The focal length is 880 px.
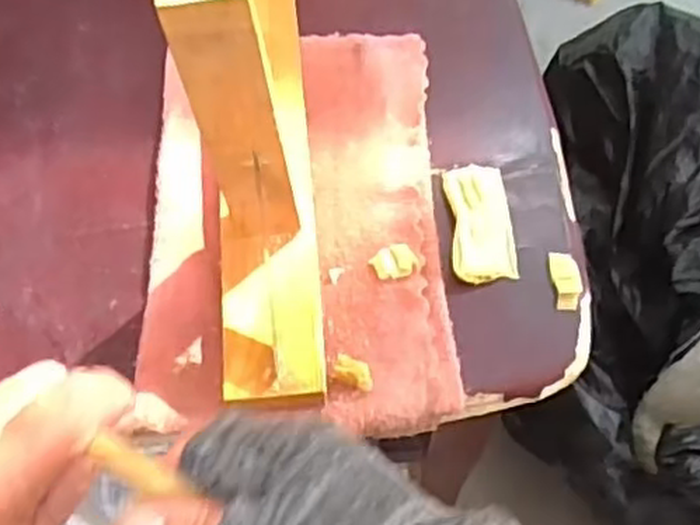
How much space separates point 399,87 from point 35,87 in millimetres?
208

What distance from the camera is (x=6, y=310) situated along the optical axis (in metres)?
0.444

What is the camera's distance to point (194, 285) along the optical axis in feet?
1.439

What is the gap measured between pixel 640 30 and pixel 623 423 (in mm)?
350

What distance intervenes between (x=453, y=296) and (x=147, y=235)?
0.160 metres

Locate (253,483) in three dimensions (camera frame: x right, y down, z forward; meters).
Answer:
(-0.027, 0.063, 0.252)

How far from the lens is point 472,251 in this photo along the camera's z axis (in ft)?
1.458

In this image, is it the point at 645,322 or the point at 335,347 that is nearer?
the point at 335,347

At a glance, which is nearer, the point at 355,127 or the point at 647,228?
the point at 355,127

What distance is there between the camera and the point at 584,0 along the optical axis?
1.166 m

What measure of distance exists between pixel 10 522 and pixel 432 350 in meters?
0.203

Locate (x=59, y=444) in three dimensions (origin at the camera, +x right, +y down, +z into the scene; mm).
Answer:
(-96, 60, 296)

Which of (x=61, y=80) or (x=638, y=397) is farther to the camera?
(x=638, y=397)

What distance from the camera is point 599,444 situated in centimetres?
67.4

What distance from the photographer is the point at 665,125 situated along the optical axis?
2.236 feet

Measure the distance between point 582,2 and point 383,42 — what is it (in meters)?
0.742

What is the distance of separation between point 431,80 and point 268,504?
1.055 feet

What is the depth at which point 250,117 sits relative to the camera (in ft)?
1.155

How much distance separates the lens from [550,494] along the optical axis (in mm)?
854

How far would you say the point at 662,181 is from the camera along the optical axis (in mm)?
663

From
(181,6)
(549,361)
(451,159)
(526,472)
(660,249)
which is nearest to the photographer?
(181,6)

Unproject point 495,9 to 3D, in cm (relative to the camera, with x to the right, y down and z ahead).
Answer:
(9.0, -15.7, 54.1)

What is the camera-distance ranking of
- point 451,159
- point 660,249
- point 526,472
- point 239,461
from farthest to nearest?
point 526,472
point 660,249
point 451,159
point 239,461
